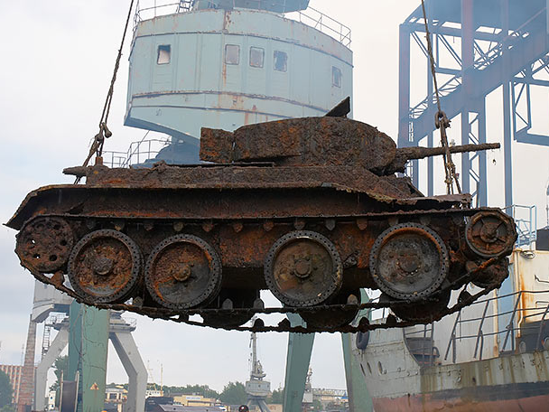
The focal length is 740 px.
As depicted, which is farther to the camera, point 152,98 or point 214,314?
point 152,98

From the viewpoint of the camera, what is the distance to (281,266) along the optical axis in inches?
378

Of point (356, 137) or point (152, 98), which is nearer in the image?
point (356, 137)

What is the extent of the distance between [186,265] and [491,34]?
3880cm

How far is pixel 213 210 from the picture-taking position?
9988mm

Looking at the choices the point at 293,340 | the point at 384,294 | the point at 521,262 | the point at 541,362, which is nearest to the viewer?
the point at 384,294

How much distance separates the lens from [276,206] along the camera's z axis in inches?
387

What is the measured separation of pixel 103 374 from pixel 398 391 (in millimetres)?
12789

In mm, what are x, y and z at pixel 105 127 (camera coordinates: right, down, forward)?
(-2527, -1166, 11130)

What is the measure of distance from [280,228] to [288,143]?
141cm

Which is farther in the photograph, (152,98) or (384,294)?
(152,98)

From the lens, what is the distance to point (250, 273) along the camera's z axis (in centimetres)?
1009

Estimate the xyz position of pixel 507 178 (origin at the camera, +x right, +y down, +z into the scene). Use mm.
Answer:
(12485, -1479, 39940)

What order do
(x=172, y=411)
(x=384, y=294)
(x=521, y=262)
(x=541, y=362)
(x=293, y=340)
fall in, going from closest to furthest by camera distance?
(x=384, y=294) → (x=541, y=362) → (x=521, y=262) → (x=293, y=340) → (x=172, y=411)

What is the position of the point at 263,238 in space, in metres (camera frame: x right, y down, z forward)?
(-0.15, 0.44, 9.91)

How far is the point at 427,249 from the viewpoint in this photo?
9.36 m

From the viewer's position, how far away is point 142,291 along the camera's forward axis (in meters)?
10.1

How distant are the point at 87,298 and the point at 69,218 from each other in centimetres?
111

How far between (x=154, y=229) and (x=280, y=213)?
1.75m

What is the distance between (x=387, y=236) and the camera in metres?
9.34

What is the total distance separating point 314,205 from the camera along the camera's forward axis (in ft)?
32.1

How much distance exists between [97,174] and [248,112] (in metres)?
20.4

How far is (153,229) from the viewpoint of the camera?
10.1m
